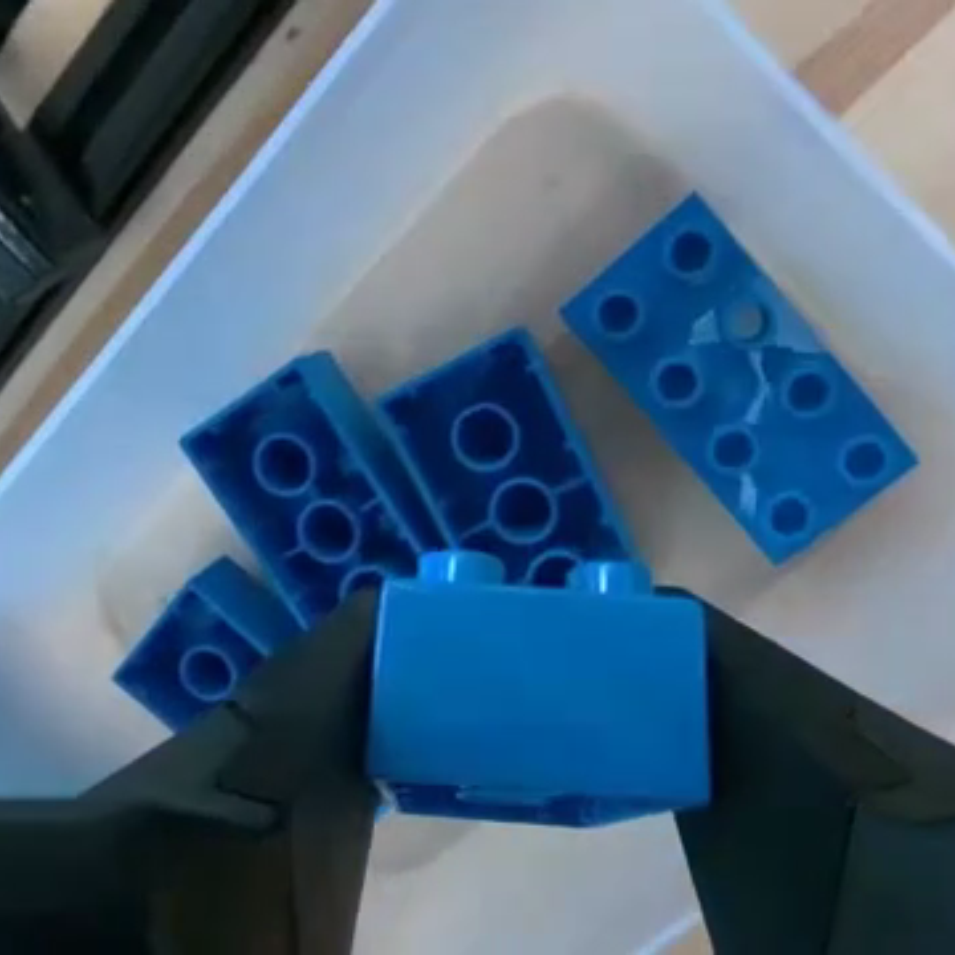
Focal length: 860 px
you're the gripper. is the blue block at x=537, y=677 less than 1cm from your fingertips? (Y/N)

N

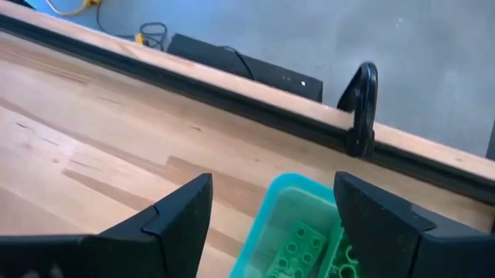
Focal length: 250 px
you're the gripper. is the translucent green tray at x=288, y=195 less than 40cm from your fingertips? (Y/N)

Y

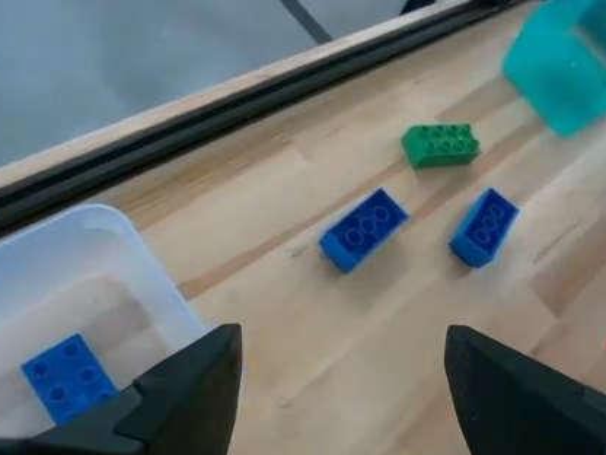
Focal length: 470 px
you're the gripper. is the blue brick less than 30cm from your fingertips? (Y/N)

Y

